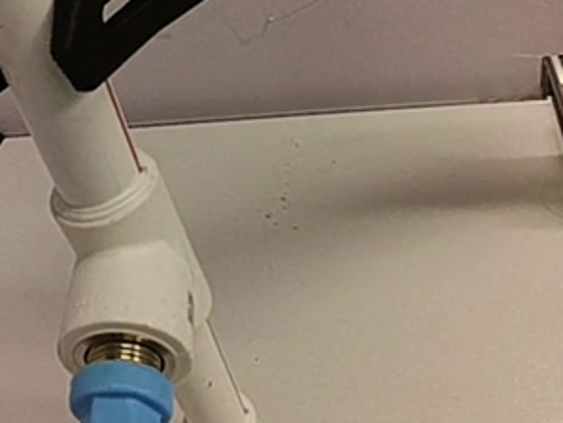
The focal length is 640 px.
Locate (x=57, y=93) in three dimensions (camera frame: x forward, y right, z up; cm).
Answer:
(14.8, -5.4, 2.8)

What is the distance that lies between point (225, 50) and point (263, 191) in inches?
7.16

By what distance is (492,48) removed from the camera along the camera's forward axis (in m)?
0.67

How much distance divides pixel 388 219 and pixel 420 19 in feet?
0.75

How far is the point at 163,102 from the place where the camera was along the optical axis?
78.7cm

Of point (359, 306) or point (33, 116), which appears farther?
point (359, 306)

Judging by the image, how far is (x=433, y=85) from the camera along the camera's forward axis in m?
0.72

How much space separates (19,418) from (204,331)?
382mm

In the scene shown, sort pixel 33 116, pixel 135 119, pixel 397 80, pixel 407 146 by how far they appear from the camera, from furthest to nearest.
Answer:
pixel 135 119
pixel 397 80
pixel 407 146
pixel 33 116

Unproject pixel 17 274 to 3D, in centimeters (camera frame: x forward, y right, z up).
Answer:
(64.6, -27.9, -7.2)

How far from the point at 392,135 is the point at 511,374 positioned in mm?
308

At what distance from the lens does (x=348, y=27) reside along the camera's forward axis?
26.76 inches

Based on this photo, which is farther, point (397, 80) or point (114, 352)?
point (397, 80)

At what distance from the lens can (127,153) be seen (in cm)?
17.2

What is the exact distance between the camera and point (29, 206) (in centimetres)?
72.3

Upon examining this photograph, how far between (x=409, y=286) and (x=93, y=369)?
0.41 metres

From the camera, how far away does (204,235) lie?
63.4 centimetres

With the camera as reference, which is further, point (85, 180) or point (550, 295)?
point (550, 295)

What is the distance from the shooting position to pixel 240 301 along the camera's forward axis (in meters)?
0.57

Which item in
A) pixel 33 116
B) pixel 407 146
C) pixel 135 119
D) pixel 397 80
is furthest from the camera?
pixel 135 119

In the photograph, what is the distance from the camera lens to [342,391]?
0.48m

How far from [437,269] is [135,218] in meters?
0.41

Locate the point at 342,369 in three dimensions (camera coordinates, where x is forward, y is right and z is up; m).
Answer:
(0.499, 0.048, -0.125)
